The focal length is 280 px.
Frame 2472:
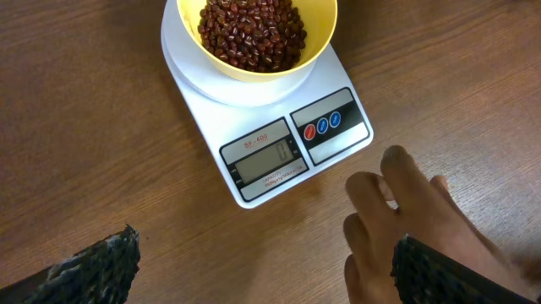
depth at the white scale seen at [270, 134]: 0.25 m
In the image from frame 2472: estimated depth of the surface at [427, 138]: 0.30 m
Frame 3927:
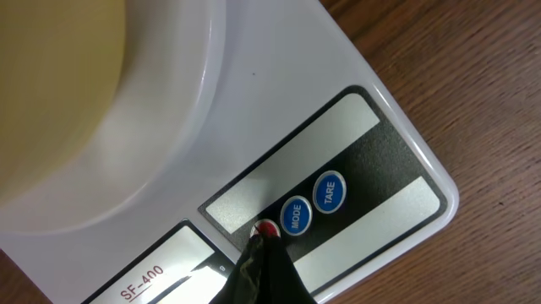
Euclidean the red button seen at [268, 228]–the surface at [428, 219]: 0.06 m
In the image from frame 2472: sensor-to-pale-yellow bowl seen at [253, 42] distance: 0.23 m
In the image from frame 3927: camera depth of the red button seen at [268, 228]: 0.10 m
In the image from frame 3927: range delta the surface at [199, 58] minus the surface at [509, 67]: -0.02 m
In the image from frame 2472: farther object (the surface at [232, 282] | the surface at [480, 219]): The surface at [480, 219]
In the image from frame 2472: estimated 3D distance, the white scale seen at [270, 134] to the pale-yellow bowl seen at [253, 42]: 0.08 m
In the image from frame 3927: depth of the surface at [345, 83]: 0.08 m
